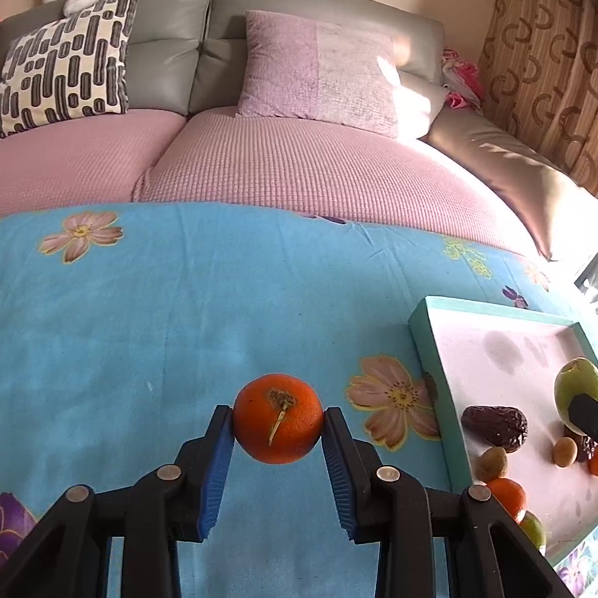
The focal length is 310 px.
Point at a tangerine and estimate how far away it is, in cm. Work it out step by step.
Location: (275, 413)
Opposite edges: (233, 419), (323, 419)
Apparent size = 323 - 233 = 90 px
Physical size ≈ 3.3 cm
Depth = focal length * physical size / apparent size = 310 * 3.3 / 90 = 11.4 cm
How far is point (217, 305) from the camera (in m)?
0.23
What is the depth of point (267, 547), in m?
0.14
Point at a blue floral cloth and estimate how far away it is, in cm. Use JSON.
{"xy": [50, 351], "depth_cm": 17.8}
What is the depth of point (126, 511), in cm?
6.1
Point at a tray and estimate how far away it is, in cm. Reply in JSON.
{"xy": [484, 353], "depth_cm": 23.8}
